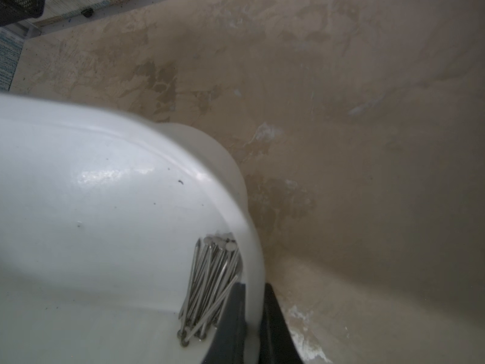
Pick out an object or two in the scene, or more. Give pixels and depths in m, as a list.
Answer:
- box [90,204]: 0.136 m

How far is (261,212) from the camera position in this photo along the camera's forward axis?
156mm

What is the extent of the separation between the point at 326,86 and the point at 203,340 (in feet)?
0.621

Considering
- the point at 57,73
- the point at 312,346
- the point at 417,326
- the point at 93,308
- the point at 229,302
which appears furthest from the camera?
the point at 57,73

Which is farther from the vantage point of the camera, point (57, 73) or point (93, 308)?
point (57, 73)

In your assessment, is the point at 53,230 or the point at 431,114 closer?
the point at 431,114

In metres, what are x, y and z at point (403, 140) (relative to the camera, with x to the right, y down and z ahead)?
(0.100, -0.024, 0.121)

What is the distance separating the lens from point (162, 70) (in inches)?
9.23

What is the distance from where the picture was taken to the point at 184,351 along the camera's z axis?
0.455 ft

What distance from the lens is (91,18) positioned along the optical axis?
13.35 inches

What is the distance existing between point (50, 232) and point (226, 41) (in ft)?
0.671

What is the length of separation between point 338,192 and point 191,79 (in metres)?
0.175

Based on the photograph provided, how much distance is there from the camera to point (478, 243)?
0.100 meters

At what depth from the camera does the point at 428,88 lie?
0.119 meters

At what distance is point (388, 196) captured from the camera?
0.121 m

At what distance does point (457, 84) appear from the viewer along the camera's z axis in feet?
0.370

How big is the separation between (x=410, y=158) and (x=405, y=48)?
68 mm

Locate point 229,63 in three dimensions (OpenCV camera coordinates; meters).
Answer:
(-0.012, -0.104, 0.192)
